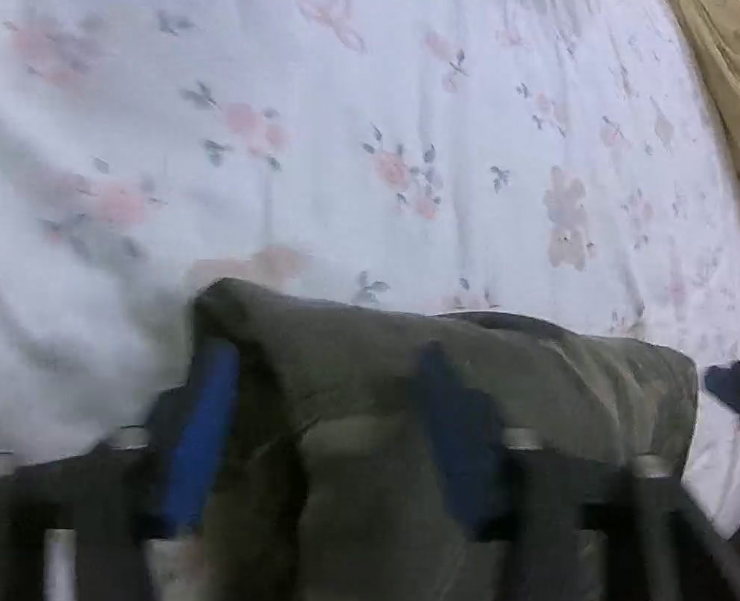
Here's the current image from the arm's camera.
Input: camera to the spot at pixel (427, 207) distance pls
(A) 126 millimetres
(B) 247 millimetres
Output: B
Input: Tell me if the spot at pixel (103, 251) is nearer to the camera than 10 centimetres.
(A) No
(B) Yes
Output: A
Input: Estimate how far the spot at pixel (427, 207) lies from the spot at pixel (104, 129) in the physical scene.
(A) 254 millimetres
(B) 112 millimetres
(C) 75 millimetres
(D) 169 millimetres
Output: D
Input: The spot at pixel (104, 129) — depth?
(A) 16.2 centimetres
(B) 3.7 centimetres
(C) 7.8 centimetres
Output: A
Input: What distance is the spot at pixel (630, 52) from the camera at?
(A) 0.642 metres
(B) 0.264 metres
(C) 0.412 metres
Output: C
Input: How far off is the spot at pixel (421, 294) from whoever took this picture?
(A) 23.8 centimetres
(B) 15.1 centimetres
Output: A
